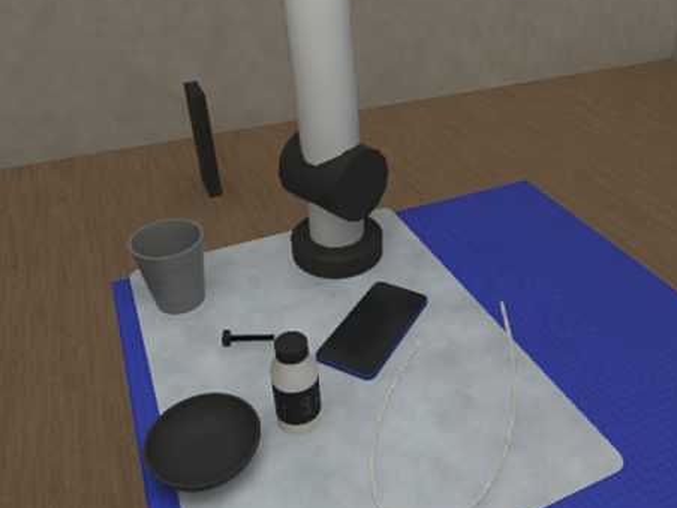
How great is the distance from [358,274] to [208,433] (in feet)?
0.925

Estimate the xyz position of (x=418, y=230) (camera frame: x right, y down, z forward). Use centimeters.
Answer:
(11.5, -3.4, 88.0)

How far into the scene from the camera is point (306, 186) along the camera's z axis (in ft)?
2.437

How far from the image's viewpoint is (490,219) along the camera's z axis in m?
0.894

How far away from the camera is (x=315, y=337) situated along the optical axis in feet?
2.320

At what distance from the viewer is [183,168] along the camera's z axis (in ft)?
9.317

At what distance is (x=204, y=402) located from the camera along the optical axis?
2.001 feet

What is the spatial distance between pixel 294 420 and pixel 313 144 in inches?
12.13

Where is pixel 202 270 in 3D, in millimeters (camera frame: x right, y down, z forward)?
(-160, 19, 746)

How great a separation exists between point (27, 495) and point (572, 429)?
1378 mm

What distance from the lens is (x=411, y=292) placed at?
75.1cm

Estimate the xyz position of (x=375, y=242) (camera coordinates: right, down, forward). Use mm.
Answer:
(47, -15, 797)

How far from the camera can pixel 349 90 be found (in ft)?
2.236

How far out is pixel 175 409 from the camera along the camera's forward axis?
0.600 meters

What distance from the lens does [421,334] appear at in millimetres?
702

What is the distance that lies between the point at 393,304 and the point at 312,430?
195mm

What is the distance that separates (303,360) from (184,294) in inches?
9.34
